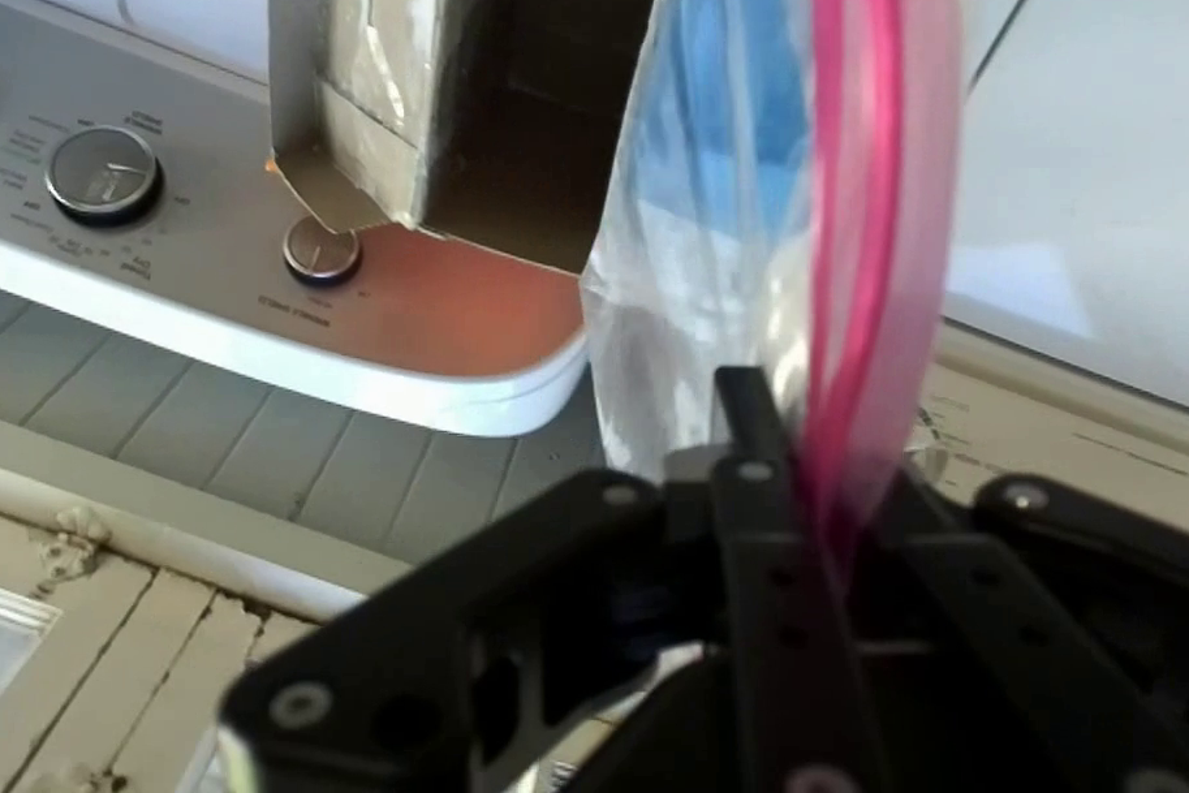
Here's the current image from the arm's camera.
So how far away from us is the round knob at (x=104, y=172) in this picture in cm? Number only. 62.8
How much is the width of the round knob at (x=104, y=172) in cm? Number only. 7.2
